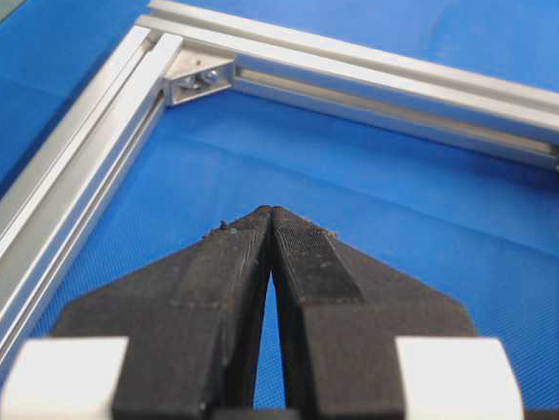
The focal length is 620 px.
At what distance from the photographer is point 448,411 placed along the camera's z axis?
2.41 inches

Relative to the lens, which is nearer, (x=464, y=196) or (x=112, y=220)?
(x=112, y=220)

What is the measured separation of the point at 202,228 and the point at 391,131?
125 mm

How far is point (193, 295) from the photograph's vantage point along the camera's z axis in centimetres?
8.1

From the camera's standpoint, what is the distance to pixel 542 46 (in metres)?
0.412

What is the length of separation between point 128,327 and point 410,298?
0.118ft

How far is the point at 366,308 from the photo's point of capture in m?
0.075

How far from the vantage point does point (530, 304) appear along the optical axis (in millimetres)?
281

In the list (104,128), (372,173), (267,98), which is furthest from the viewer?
(267,98)

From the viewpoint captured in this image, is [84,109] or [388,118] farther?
[388,118]

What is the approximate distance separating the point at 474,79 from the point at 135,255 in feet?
0.659

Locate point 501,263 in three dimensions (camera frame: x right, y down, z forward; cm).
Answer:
(10.5, 2.5, 29.3)

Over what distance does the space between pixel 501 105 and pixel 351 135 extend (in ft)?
0.260

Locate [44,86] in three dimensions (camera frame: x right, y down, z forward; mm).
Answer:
(-132, -69, 340)

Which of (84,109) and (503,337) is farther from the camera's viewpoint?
(84,109)

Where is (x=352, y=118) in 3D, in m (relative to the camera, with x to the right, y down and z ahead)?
(0.041, -0.051, 0.344)

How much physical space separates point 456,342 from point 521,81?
0.355 metres

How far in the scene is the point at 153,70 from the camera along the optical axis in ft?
1.047

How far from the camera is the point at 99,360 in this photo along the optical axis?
6.5 centimetres

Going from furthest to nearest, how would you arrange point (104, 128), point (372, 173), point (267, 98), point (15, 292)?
point (267, 98) → point (372, 173) → point (104, 128) → point (15, 292)

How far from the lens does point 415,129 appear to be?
0.338m

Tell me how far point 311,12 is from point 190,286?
357 millimetres

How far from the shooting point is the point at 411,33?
40.6 cm
